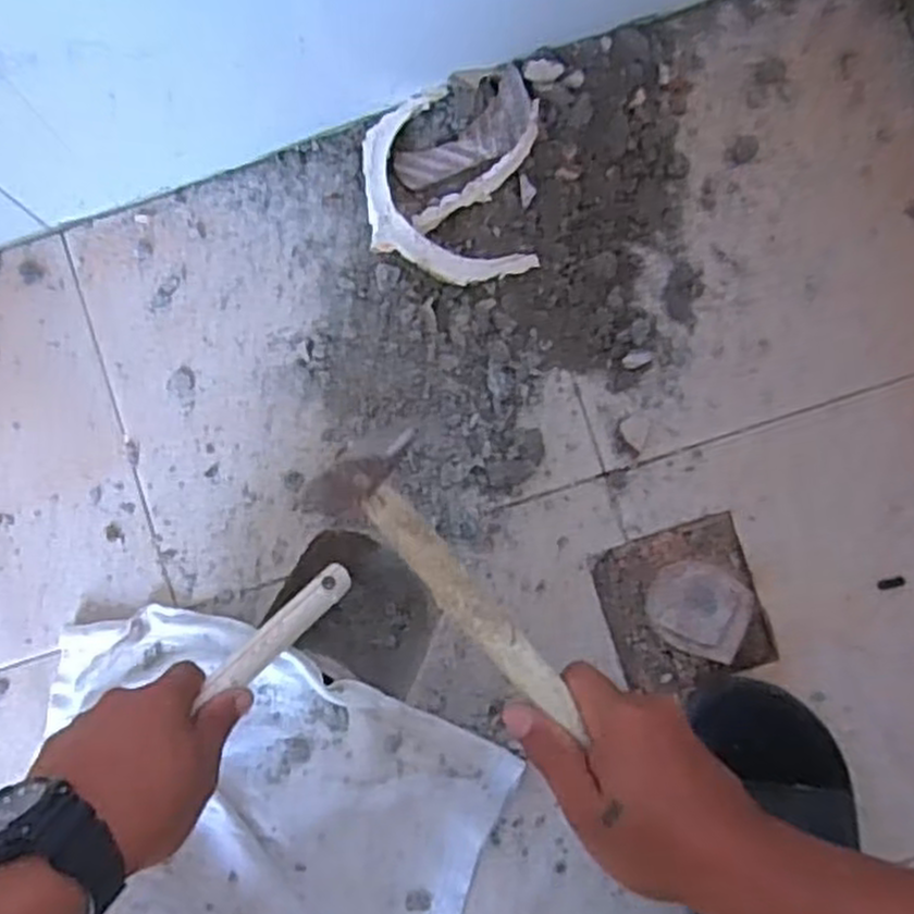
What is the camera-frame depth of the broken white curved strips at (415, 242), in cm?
55.0
